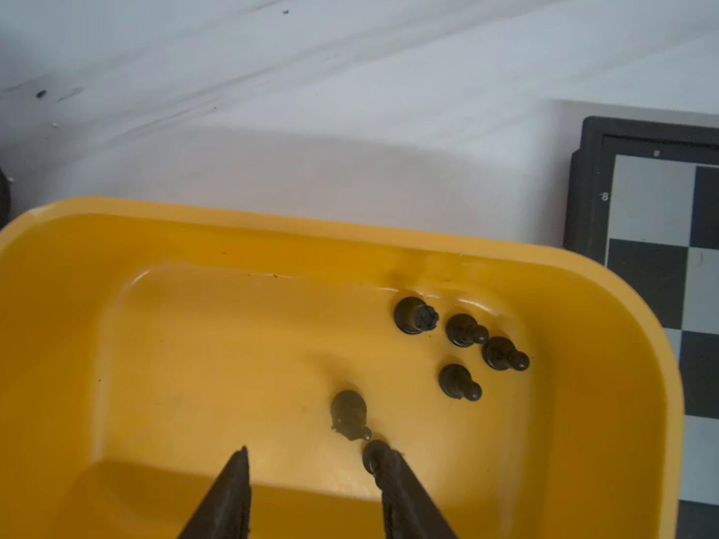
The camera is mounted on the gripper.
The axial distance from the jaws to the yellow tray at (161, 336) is 8 centimeters.
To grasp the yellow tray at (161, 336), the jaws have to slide left.
